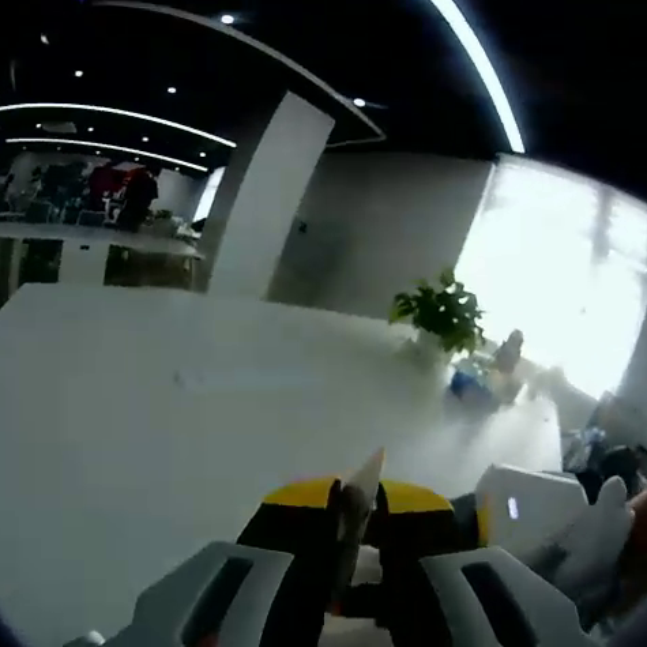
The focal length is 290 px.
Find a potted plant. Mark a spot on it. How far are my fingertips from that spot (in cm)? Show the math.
Where the fingertips would meet: pixel (354, 460), depth ≈ 12.4 cm
Potted plant: pixel (444, 312), depth ≈ 101.1 cm
Ahead = object depth - fingertip depth = 101.1 - 12.4 = 88.7 cm
Right of the fingertips ≈ 31.1 cm
Down from the fingertips ≈ -18.2 cm
Straight-line distance = √(ahead² + right² + down²) = √(88.7² + 31.1² + (-18.2)²) = 95.7 cm
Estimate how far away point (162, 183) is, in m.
3.648
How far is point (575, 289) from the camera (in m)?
1.704
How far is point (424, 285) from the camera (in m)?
1.088
